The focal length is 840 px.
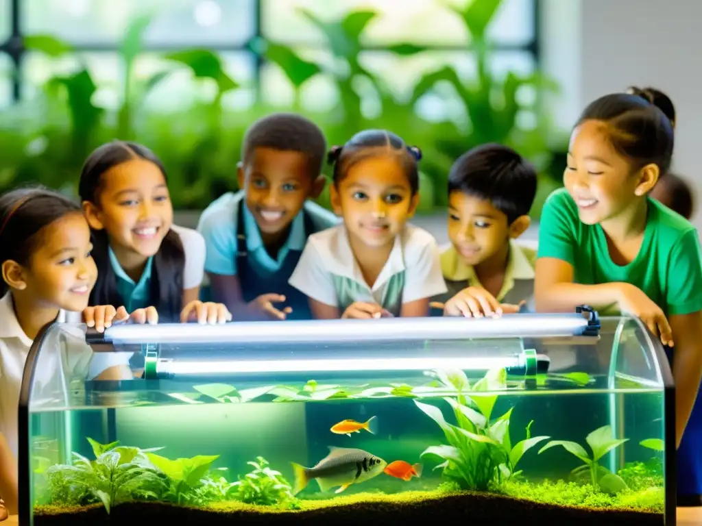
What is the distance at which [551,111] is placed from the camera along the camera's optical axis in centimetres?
276

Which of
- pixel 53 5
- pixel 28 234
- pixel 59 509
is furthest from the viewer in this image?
pixel 53 5

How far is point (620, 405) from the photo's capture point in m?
2.04

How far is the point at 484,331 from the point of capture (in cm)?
221

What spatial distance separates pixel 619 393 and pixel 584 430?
12cm

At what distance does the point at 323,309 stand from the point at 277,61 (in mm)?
811

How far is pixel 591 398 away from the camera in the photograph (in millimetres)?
2031

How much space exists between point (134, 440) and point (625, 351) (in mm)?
1264

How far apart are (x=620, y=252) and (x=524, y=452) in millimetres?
800

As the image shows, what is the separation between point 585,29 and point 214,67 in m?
1.21

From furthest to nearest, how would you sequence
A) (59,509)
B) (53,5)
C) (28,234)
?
(53,5)
(28,234)
(59,509)

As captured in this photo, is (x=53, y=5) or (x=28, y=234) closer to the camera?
(x=28, y=234)

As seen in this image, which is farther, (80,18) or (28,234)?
(80,18)

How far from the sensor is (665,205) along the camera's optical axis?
262cm

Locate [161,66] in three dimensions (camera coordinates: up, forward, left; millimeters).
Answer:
(652, 2764, 627)

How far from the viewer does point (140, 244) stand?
2.52 meters

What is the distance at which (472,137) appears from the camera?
2715mm

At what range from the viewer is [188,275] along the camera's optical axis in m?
2.57

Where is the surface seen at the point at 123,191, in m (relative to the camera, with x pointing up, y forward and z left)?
(0.21, 2.50, 0.68)

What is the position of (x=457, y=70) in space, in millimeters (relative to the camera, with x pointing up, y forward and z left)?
(634, 2744, -350)

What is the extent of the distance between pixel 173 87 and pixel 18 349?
970mm

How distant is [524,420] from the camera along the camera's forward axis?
2037mm
